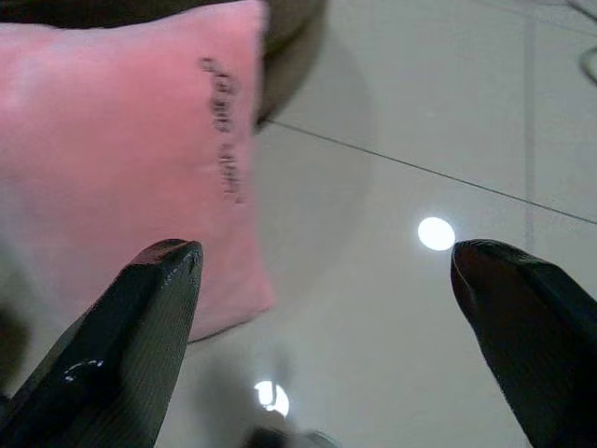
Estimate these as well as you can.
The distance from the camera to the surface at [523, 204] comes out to 66.9 cm.
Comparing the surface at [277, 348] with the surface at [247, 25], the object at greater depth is the surface at [277, 348].
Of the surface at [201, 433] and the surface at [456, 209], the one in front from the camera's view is the surface at [201, 433].
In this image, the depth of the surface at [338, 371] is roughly 49.7 cm.
